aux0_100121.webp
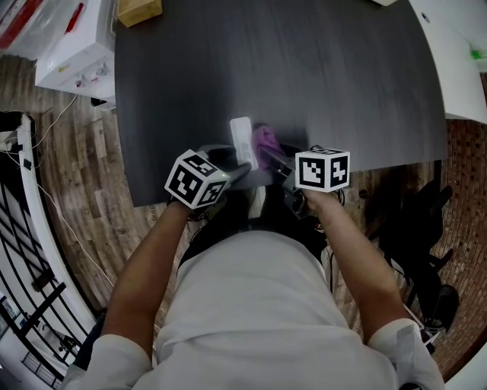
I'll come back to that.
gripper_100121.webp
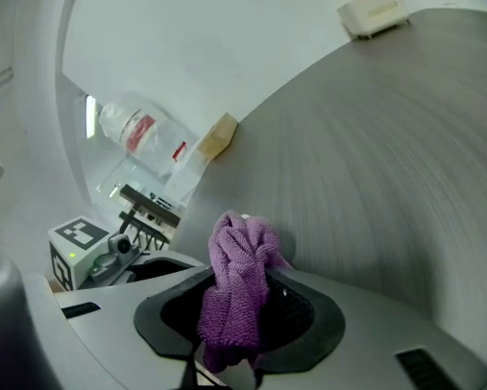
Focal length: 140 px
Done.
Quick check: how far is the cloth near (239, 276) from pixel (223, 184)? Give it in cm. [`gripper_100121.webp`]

about 27.8 cm

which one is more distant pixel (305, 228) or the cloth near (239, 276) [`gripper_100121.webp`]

pixel (305, 228)

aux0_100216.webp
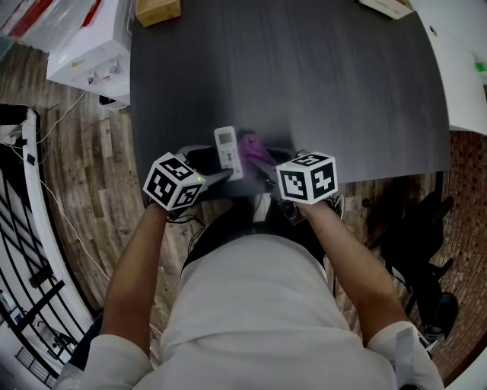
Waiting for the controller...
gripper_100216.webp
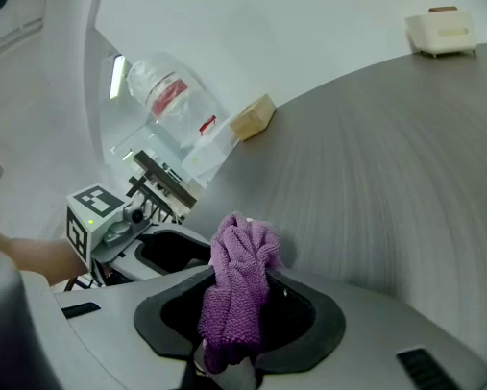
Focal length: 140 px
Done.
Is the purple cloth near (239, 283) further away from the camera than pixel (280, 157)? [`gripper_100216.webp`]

no

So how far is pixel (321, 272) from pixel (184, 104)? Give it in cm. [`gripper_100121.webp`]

about 83.7 cm

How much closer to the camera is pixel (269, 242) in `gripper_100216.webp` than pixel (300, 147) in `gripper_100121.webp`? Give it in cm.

9.1 cm

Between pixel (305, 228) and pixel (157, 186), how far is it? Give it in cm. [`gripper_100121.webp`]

about 457.5 cm

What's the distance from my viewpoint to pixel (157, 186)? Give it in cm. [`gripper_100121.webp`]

about 389.2 cm

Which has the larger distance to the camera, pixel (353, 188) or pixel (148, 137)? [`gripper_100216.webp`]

pixel (148, 137)

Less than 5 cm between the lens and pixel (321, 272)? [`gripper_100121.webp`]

no

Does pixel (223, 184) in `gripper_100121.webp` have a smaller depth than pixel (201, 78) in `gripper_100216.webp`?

yes

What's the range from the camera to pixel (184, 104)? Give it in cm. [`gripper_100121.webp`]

about 64.0 cm

